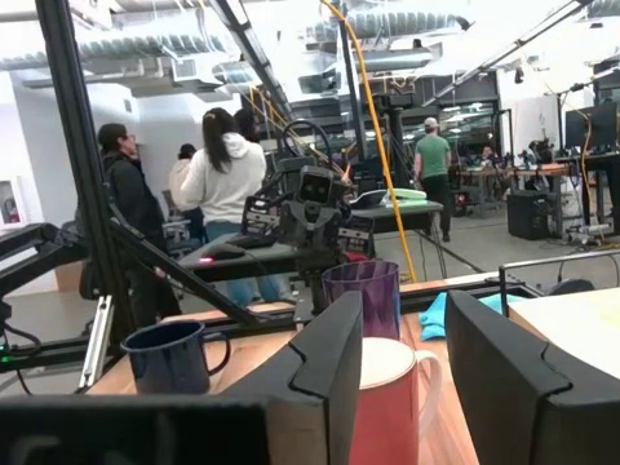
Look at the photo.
Measured from the fingertips, the handle located at (432, 395) is 0.314 meters away.
Measured from the fingertips, the mug located at (392, 424) is 0.238 meters away.
